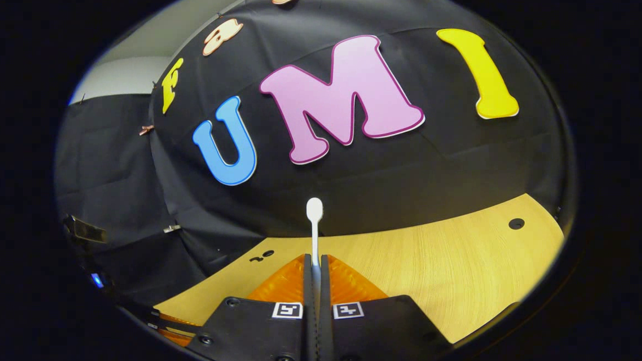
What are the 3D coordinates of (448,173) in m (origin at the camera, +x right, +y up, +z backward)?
(0.327, 0.021, -0.365)

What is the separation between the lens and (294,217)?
0.617 m

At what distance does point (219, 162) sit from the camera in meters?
0.599

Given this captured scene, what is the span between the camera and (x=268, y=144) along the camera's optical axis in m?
0.500

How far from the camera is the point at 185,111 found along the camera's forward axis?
0.554 m

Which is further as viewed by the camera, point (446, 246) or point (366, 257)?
point (366, 257)

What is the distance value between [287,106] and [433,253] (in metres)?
0.561

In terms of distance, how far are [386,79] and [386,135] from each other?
156 millimetres

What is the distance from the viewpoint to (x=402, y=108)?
1.125 feet

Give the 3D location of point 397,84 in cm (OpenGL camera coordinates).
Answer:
(17.6, 24.5, -32.1)

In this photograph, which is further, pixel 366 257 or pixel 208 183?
pixel 208 183

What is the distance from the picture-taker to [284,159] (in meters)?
0.507

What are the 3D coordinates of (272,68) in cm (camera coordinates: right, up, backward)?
(-13.1, 36.1, -39.3)

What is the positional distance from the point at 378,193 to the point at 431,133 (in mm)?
225

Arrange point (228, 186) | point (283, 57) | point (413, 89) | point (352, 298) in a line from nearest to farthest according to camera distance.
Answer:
1. point (352, 298)
2. point (413, 89)
3. point (283, 57)
4. point (228, 186)

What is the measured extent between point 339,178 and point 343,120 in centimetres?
17.8

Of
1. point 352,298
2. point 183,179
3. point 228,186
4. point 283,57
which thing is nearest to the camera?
point 352,298

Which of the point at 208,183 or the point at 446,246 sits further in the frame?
the point at 208,183

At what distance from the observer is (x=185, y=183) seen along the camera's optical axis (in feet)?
2.499

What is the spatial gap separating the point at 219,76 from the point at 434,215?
0.891 meters

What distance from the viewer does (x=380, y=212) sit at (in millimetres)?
490

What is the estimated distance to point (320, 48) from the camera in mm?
332

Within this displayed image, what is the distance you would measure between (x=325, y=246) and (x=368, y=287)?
1.739 feet
